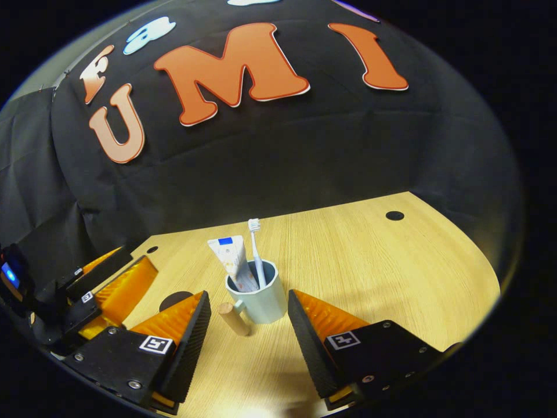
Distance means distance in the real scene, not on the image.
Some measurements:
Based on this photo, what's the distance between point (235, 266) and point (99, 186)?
79.7 centimetres

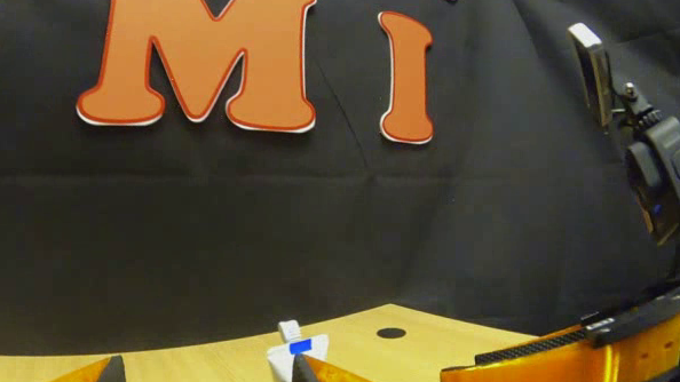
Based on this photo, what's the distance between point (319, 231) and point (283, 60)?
32.8 centimetres

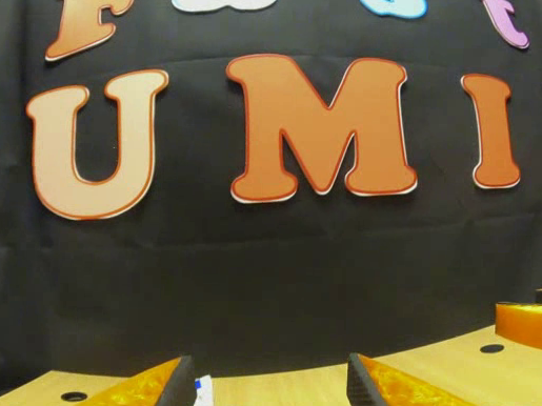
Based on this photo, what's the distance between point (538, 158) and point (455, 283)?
44.8 centimetres

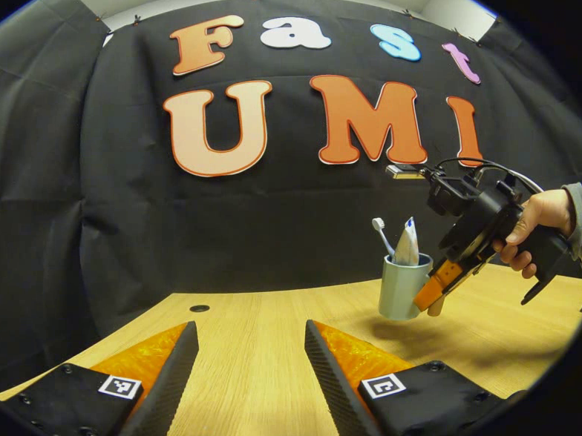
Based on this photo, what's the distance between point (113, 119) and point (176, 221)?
42.5 centimetres

